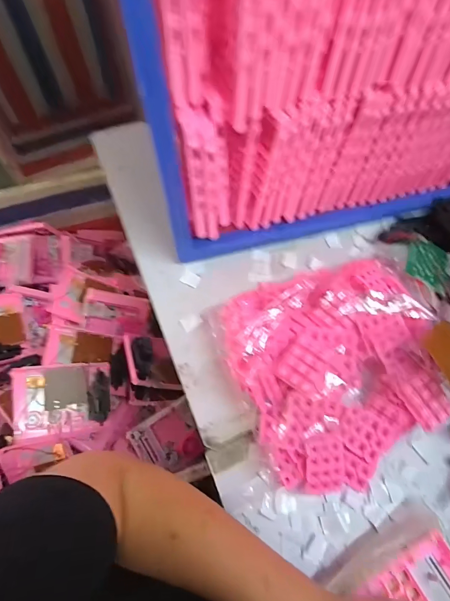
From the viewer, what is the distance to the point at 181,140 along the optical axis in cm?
38.6

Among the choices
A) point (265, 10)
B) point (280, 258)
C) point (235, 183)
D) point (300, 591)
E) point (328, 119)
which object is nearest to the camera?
point (300, 591)

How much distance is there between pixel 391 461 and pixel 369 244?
0.322m

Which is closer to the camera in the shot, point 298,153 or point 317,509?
point 317,509

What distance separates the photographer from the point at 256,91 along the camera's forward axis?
36.4cm

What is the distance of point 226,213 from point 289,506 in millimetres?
383

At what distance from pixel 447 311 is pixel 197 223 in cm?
35.6

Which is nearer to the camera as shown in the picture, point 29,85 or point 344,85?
point 344,85

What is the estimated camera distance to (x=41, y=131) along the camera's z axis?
1.716 m

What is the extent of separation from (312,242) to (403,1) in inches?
11.11

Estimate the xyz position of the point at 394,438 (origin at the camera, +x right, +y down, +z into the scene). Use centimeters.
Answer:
(20.1, 16.4, 38.3)

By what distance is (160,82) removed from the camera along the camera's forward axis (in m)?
0.328

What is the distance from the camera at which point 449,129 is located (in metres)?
0.480

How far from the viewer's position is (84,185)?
109.9 cm

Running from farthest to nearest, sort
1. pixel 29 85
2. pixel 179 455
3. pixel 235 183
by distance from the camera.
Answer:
1. pixel 29 85
2. pixel 179 455
3. pixel 235 183

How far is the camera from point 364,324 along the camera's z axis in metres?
0.415

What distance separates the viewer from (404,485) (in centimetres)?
37.9

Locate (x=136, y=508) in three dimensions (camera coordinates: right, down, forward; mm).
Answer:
(-72, 169, 265)

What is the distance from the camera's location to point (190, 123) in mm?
377

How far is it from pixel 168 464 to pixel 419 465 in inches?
18.80

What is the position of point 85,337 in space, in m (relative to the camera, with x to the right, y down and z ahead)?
(-0.296, 0.081, 0.736)

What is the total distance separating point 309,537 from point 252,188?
43.7 cm
